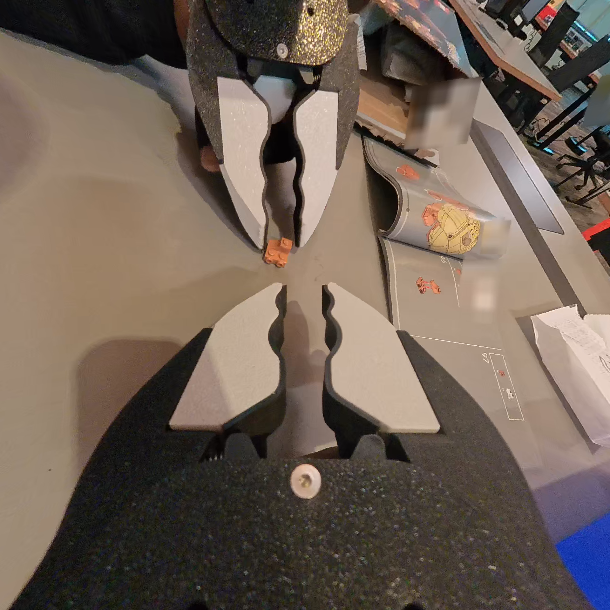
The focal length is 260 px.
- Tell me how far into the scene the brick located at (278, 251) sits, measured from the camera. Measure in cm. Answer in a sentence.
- The camera is 18.6 cm from the brick located at (278, 251).
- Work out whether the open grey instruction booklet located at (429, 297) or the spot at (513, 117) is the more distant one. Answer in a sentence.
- The spot at (513, 117) is further away.
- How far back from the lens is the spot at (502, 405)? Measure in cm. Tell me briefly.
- Roughly 21.2 cm from the viewpoint.
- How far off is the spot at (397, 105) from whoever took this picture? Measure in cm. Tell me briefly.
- About 37.6 cm from the camera.
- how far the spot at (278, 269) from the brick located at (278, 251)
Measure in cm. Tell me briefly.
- 1.3 cm or so.
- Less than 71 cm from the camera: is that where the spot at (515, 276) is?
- yes
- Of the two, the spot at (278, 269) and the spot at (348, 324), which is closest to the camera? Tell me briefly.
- Closer: the spot at (348, 324)
